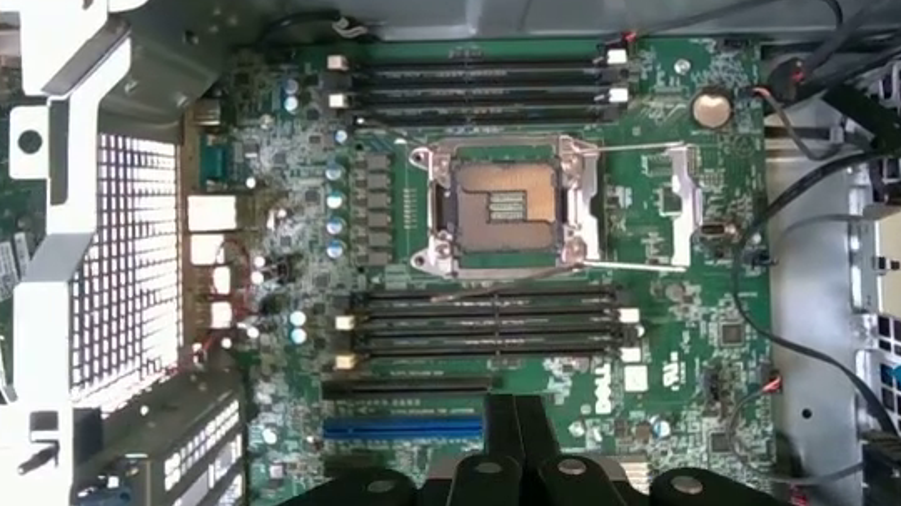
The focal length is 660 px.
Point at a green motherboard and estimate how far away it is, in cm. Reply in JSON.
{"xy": [501, 216], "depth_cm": 35.7}
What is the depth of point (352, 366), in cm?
34.0
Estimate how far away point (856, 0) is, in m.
0.279
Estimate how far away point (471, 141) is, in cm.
35.9
